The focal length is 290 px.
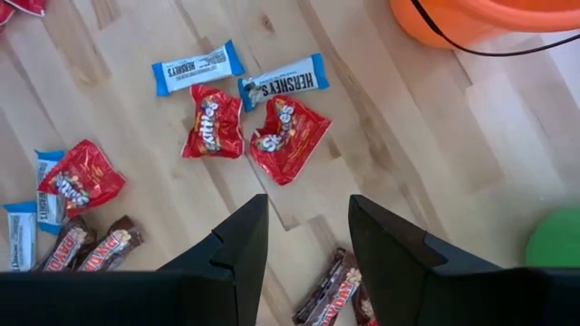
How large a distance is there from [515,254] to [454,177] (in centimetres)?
9.7

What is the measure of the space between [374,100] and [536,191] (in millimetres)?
182

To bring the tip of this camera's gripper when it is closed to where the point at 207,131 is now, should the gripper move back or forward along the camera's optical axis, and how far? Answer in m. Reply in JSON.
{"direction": "forward", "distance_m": 0.179}

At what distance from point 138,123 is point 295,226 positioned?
0.202 metres

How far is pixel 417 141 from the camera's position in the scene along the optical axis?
293 mm

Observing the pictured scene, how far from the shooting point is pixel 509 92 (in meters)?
0.284

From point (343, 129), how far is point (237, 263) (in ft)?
0.831

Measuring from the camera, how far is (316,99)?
0.982 ft

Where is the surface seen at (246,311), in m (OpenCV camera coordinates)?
(-0.010, 0.035, 0.069)

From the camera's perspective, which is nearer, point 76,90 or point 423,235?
point 423,235

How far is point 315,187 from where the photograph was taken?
0.998 ft

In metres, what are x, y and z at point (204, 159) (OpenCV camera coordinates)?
(-0.089, -0.002, 0.312)

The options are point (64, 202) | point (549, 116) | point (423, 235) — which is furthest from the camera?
point (64, 202)

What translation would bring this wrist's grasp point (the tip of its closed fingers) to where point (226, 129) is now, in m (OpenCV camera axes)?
(-0.073, -0.051, 0.185)

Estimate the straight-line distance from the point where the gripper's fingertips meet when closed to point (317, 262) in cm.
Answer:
21.8

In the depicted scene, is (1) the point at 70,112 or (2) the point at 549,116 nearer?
(2) the point at 549,116

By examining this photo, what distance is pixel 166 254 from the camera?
0.322 metres

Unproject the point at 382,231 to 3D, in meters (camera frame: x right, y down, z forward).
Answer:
(0.026, 0.019, 0.080)

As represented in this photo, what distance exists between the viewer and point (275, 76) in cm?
28.3

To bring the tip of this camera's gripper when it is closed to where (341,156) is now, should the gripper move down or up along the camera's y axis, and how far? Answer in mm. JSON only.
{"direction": "up", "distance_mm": 24}

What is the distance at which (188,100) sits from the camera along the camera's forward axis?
31.1cm

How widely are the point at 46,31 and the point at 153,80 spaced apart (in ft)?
0.439

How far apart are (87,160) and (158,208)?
89 mm

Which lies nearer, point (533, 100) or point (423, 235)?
point (423, 235)

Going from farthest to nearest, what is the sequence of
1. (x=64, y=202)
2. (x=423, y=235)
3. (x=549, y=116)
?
(x=64, y=202) > (x=549, y=116) > (x=423, y=235)

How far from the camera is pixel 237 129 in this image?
299 millimetres

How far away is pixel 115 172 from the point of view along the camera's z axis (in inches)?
12.60
